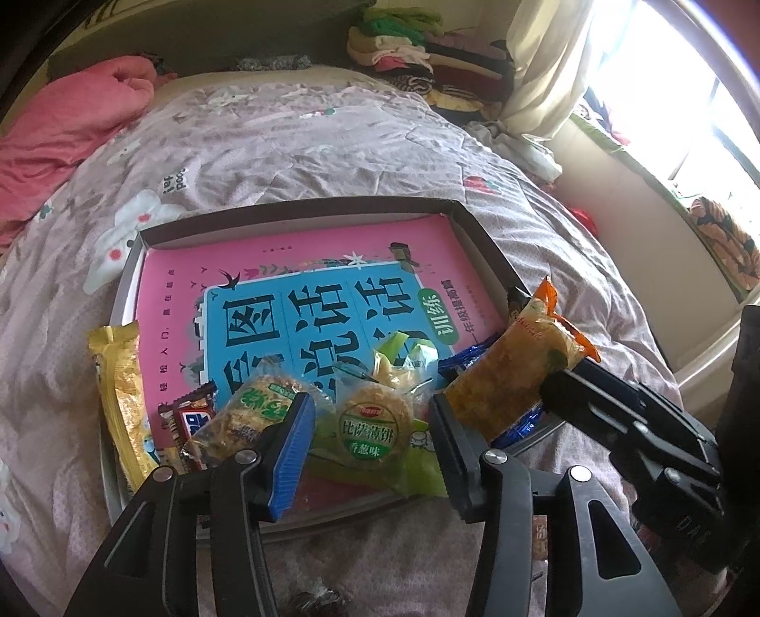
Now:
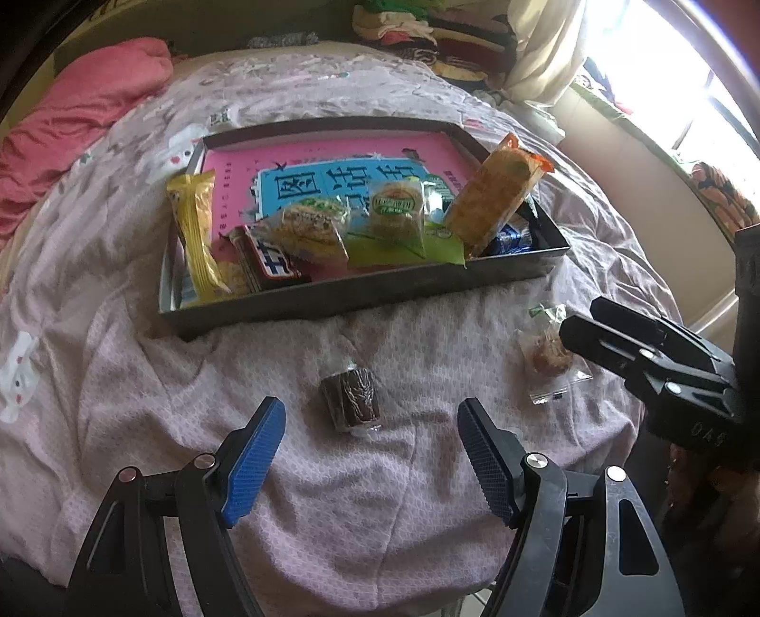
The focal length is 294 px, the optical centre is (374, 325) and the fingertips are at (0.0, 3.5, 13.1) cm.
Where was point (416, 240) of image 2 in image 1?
[395, 475]
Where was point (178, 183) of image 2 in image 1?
[99, 341]
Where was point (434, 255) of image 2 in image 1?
[418, 486]
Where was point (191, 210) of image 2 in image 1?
[113, 401]
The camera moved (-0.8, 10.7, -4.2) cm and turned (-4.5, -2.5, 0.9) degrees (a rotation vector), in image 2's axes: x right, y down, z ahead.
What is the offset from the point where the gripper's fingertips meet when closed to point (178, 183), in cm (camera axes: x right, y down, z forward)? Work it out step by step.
In image 1: (99, 341)
Lens distortion: too large to triangulate
Estimated depth ~ 16.1 cm
Right of the camera ~ -14.3 cm
Down from the camera ~ -10.4 cm
Offset = (right, down, depth) - fingertips = (-14.3, -10.4, 16.1) - (0.0, 3.5, 13.1) = (-14.3, -13.9, 3.0) cm
Would the fingertips close on that exact spot? no
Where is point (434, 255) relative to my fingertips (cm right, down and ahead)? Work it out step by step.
In image 1: (418, 486)
Lens distortion: too large to triangulate
Estimated depth ~ 16.8 cm
Right of the camera ~ 3.6 cm
Down from the camera ~ -4.2 cm
Offset = (right, down, depth) - fingertips = (3.6, -4.2, 16.8) - (0.0, 3.5, 13.1) = (3.6, -7.7, 3.7) cm
Would the fingertips close on that exact spot? no
